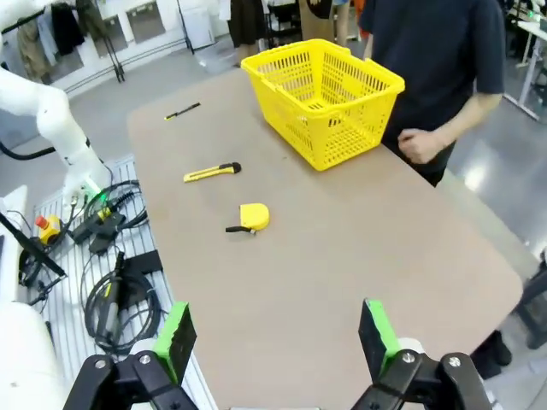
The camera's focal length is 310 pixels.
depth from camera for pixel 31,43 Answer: 2501mm.
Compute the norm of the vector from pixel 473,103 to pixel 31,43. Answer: 4332mm.
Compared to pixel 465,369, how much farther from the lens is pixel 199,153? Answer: 731mm.
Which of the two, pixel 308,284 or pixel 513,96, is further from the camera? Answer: Pixel 513,96.
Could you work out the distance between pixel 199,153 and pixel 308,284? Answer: 475mm.
